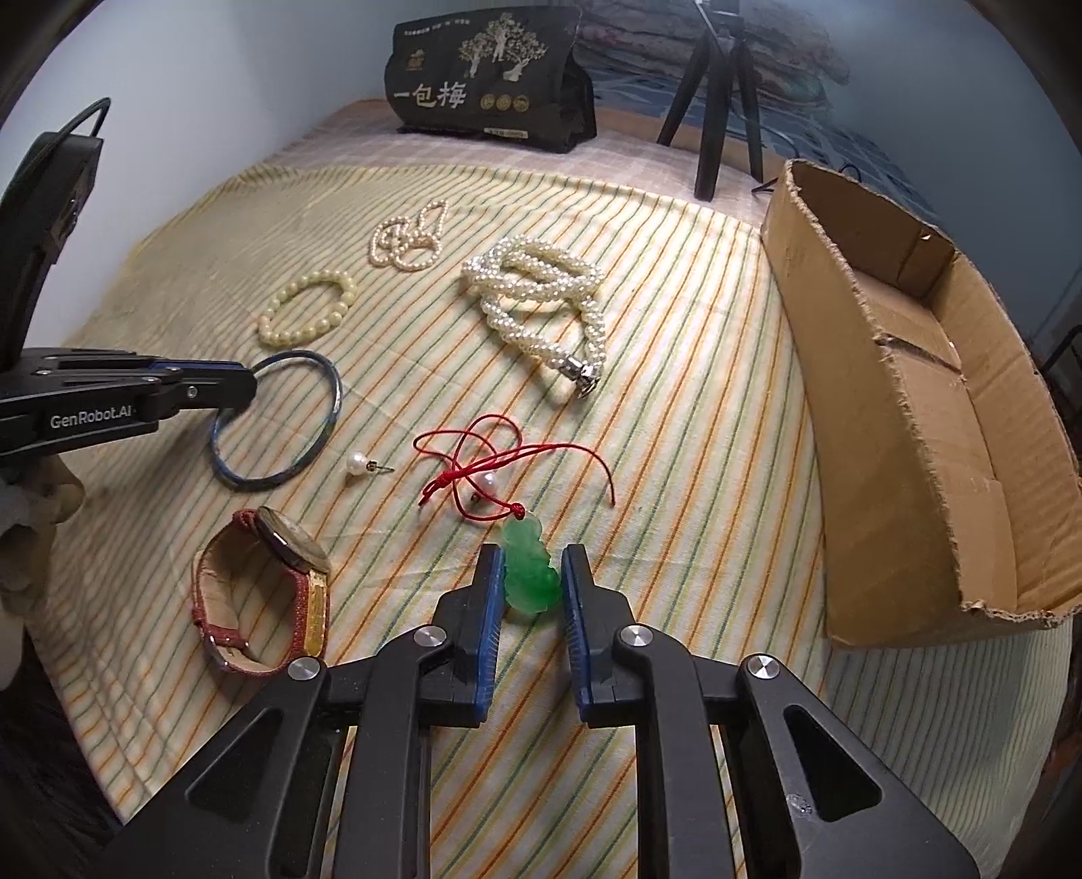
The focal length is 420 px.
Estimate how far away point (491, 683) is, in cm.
7.6
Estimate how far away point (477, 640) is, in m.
0.078
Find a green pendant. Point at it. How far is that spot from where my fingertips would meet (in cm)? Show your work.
Where the fingertips would meet: at (535, 564), depth ≈ 12.9 cm
Green pendant: at (531, 584), depth ≈ 11.8 cm
Forward = object depth - fingertip depth = 11.8 - 12.9 = -1.1 cm
Right of the fingertips ≈ -0.1 cm
Down from the fingertips ≈ 0.3 cm
Straight-line distance = √(forward² + right² + down²) = √((-1.1)² + (-0.1)² + 0.3²) = 1.1 cm
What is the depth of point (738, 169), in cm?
30.0
